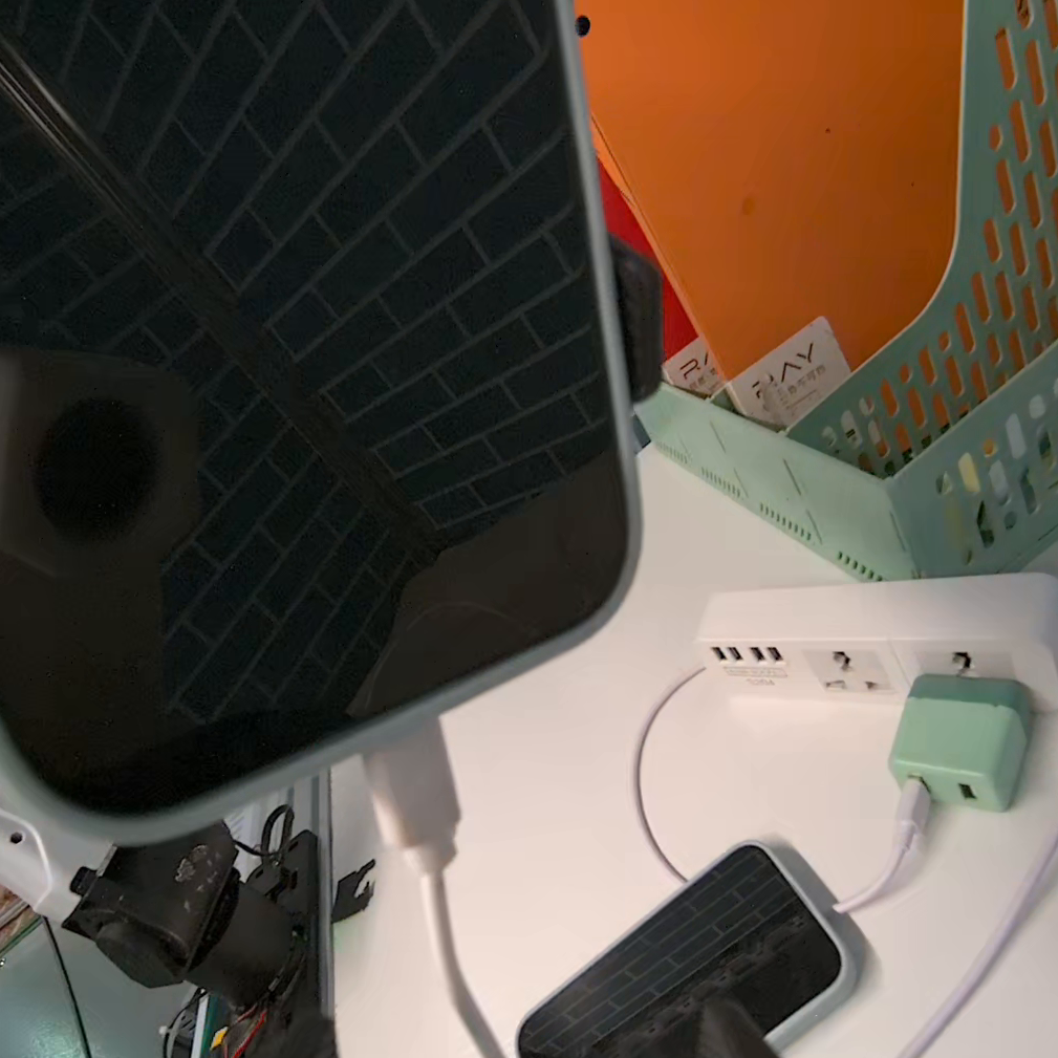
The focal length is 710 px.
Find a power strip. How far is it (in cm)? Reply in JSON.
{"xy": [843, 642], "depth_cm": 31.6}
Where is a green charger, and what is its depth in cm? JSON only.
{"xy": [963, 733], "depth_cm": 27.7}
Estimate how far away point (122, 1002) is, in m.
0.559
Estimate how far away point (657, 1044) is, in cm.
29.0
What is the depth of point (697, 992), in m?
0.293
